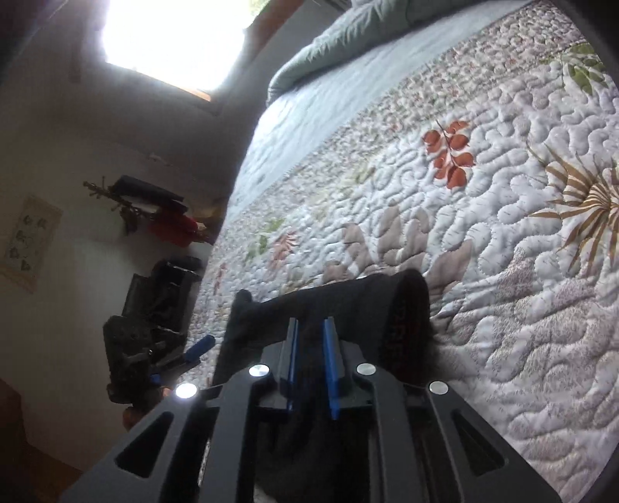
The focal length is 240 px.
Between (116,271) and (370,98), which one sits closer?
(370,98)

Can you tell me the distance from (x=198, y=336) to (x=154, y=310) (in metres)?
1.387

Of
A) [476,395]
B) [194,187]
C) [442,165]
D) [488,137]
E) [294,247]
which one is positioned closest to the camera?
[476,395]

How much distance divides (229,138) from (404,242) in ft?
7.593

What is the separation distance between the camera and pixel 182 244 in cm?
203.0

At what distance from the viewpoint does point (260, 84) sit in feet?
4.798

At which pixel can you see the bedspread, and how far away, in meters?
(503, 193), 0.099 meters

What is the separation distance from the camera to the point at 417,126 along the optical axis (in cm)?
18.7

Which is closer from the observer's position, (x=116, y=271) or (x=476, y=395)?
(x=476, y=395)

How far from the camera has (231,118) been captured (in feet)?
5.808

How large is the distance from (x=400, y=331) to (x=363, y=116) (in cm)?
31.6

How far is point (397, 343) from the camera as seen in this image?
0.107 m

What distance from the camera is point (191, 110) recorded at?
1660 millimetres

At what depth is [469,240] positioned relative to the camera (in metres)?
0.112

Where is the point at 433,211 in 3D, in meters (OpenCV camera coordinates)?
(0.084, -0.035, 0.143)

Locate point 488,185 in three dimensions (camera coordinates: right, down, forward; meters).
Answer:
(0.110, -0.048, 0.109)

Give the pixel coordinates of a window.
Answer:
(169, 35)

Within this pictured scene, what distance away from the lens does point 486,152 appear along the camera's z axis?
0.115 meters

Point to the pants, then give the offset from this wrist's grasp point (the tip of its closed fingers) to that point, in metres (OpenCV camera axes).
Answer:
(329, 302), offset (0.012, -0.011, 0.026)

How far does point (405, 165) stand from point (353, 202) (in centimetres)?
6.5
